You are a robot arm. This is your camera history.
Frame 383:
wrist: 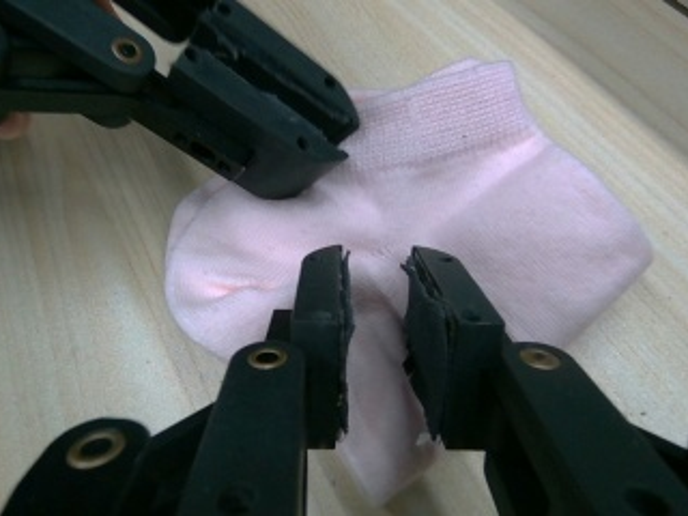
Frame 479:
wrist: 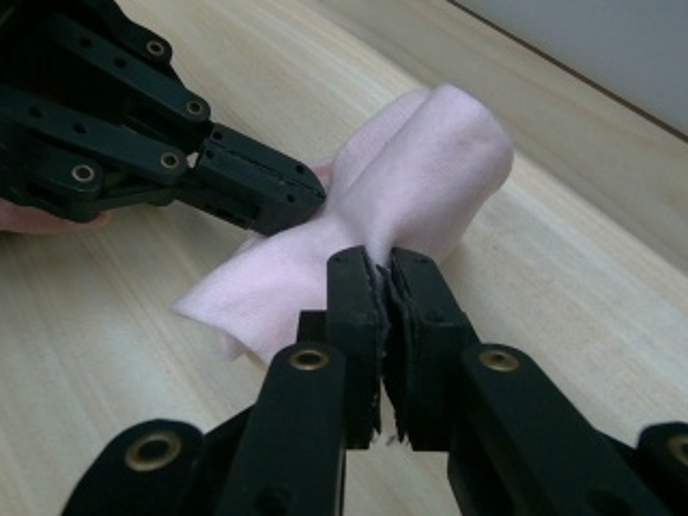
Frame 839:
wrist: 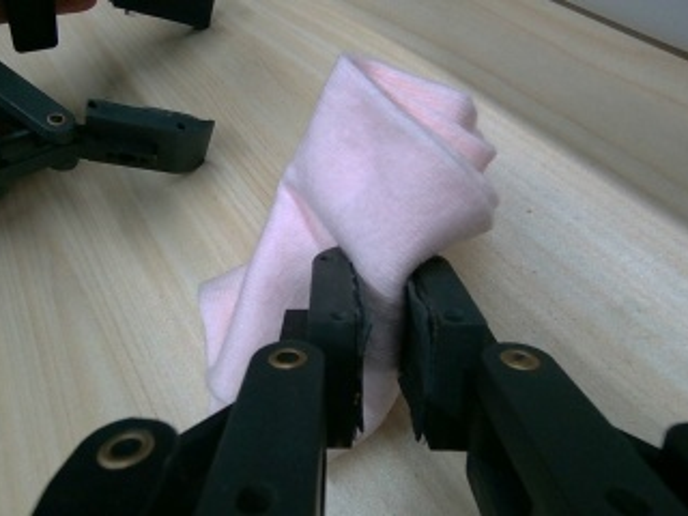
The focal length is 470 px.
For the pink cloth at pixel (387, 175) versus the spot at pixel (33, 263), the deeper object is the spot at pixel (33, 263).
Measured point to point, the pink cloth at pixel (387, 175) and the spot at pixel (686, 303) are 7.9 centimetres apart.
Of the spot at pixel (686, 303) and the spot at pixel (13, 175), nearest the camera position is the spot at pixel (686, 303).
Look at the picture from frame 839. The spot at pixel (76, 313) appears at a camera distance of 16.7 centimetres.
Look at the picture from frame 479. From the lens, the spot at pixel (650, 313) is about 14.7 centimetres away.
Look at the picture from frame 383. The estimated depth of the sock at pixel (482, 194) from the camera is 9.7 centimetres.
